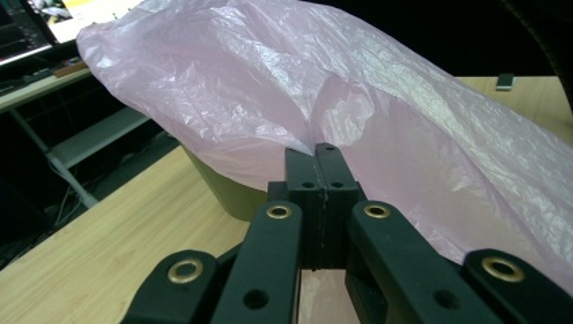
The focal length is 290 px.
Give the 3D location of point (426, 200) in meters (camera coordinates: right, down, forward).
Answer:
(0.077, 0.021, 0.162)

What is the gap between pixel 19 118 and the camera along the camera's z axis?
1485 millimetres

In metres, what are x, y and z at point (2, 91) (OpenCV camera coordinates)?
(-1.267, -0.317, 1.299)

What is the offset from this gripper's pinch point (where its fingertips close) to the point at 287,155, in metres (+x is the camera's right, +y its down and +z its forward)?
(-0.009, -0.010, 0.014)

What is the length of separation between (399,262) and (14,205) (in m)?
1.84

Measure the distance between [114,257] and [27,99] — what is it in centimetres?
130.1

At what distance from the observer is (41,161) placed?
167.1 cm

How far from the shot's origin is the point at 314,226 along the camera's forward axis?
0.09m

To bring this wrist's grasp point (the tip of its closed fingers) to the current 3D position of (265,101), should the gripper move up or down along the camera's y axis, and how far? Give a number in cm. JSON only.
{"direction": "up", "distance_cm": 3.9}

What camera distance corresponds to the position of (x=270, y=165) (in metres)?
0.15

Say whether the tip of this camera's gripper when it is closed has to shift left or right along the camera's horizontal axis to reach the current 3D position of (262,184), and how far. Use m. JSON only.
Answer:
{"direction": "left", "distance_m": 0.022}

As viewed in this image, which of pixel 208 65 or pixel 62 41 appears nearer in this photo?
pixel 208 65

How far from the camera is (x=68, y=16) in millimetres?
1584

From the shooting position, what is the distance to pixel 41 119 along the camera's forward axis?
5.425ft

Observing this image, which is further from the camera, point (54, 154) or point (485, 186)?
point (54, 154)

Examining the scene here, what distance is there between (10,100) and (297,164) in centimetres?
163.6

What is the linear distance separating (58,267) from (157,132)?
6.897 ft

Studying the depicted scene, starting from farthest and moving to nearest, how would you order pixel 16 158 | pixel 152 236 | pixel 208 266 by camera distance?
pixel 16 158
pixel 152 236
pixel 208 266

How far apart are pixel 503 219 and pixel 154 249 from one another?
37.1 cm

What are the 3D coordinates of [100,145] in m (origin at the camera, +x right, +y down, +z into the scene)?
(-1.179, -0.109, 1.847)

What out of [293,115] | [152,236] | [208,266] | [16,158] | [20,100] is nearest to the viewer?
[208,266]

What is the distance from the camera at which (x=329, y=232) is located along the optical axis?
0.09 metres

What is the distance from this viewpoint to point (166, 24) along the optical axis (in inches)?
6.60

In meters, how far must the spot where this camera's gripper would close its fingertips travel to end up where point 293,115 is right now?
0.04

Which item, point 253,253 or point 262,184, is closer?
point 253,253

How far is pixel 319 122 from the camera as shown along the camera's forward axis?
15.5 centimetres

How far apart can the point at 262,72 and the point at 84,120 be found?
211.1 centimetres
